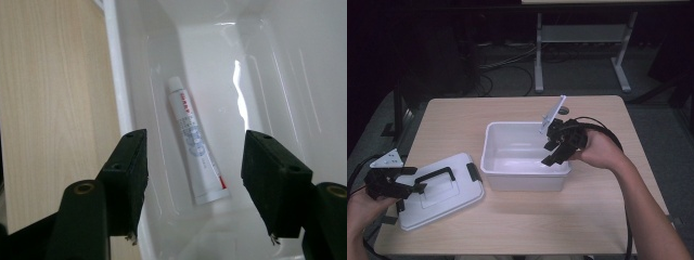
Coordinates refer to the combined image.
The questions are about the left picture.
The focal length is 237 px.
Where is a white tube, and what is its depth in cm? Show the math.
Position in the image: (196, 142)
Opposite edges: (183, 88), (212, 200)
Span in the image = sqrt((212 - 183)^2 + (200 - 88)^2) = 116 px
Actual span: about 11.9 cm
Distance from the camera = focal length * actual span / span in the image = 237 * 11.9 / 116 = 24.3 cm
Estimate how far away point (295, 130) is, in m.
0.26
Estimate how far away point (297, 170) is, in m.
0.07
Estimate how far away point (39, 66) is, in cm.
27.6
